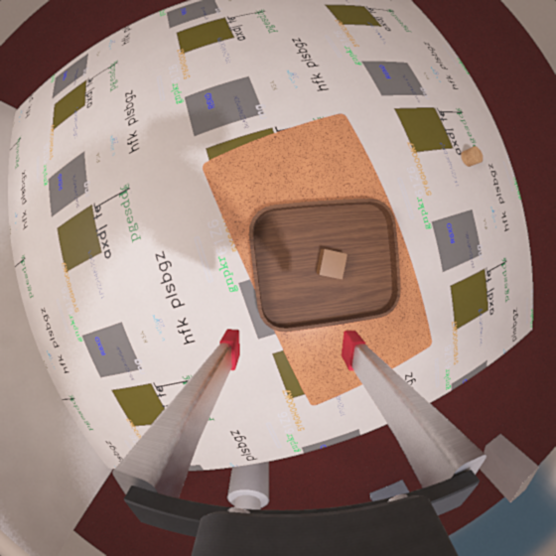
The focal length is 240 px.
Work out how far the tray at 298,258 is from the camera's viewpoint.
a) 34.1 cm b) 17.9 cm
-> a
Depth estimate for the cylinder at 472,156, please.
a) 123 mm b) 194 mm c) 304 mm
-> c
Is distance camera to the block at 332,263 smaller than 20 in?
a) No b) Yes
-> b
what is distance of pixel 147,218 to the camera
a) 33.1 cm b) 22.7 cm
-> a
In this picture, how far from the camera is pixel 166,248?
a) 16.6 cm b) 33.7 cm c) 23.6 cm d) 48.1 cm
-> b
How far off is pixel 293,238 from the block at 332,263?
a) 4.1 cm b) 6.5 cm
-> b
